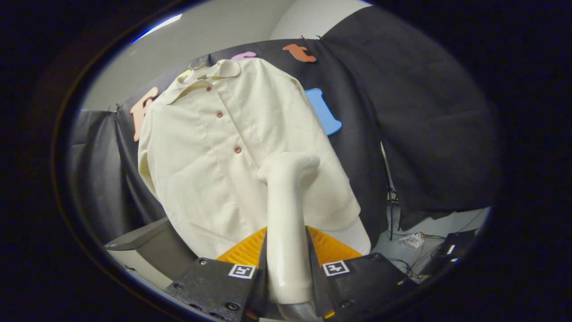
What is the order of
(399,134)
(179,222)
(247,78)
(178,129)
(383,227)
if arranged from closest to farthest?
(179,222) → (178,129) → (247,78) → (399,134) → (383,227)

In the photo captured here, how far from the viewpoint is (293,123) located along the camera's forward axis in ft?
1.008

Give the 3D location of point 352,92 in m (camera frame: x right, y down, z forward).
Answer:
(0.372, -0.499, 0.693)

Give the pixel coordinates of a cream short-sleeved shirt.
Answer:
(215,152)

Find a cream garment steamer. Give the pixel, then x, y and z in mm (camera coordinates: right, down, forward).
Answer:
(286,214), at (-3, 49, 124)

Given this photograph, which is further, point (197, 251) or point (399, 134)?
point (399, 134)

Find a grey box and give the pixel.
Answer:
(152, 246)

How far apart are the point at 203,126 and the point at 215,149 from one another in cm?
7.0

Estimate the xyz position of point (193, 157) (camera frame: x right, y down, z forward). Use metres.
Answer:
(-0.197, -0.023, 0.255)

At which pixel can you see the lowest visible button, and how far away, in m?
(237, 150), 0.277 m

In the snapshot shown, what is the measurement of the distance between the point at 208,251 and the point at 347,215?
0.319 m

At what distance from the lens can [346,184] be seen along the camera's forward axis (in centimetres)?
29.8

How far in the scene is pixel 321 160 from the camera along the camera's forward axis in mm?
299

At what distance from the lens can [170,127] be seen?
0.247 metres

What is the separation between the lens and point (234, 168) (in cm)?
27.0

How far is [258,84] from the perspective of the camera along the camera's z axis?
1.016 feet

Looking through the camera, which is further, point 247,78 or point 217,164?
point 247,78

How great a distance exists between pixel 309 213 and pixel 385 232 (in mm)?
1297

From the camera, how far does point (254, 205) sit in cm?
26.5

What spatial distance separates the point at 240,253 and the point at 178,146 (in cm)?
28.7

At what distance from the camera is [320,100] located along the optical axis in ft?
2.255
